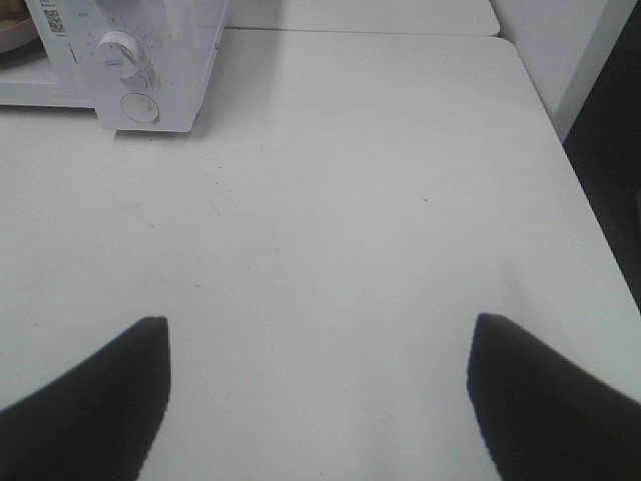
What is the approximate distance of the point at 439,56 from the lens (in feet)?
2.17

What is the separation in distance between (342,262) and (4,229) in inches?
11.98

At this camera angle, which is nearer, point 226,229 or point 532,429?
point 532,429

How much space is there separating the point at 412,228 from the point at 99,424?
1.327 feet

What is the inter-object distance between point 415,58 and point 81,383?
2.108 feet

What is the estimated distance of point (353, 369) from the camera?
0.38 m

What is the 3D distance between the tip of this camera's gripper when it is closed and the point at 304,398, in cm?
26.0

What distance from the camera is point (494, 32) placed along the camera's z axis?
70.8 cm

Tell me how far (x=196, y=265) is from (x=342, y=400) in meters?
0.17

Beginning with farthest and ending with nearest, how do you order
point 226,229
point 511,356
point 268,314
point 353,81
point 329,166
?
1. point 353,81
2. point 329,166
3. point 226,229
4. point 268,314
5. point 511,356

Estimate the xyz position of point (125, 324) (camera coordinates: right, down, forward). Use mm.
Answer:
(-153, 81, 396)

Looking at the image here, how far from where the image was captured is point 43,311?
40.2 centimetres

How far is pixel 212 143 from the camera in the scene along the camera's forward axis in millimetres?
535

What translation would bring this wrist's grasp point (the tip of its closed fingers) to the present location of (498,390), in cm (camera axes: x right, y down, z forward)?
(3.7, 0.4, -1.5)

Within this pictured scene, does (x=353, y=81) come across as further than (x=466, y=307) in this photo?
Yes

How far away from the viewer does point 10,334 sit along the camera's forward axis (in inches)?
15.31

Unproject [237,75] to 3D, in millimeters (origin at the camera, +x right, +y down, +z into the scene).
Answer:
(-102, -179, 618)

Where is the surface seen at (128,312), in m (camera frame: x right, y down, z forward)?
(-0.154, 0.073, 0.404)

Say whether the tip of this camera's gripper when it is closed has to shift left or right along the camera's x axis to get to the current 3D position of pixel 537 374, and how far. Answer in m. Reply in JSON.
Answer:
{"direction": "right", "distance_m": 0.038}

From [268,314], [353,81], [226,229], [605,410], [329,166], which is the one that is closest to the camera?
[605,410]

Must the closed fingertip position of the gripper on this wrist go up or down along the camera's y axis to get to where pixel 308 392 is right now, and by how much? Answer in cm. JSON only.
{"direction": "down", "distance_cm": 9.3}

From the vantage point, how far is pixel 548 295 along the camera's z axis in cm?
42.6

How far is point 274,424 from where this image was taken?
0.35 metres

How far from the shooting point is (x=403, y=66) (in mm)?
645

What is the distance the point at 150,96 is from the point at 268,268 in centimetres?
20.6

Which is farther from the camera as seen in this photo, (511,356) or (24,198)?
(24,198)

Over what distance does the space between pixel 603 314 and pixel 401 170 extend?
0.22 metres
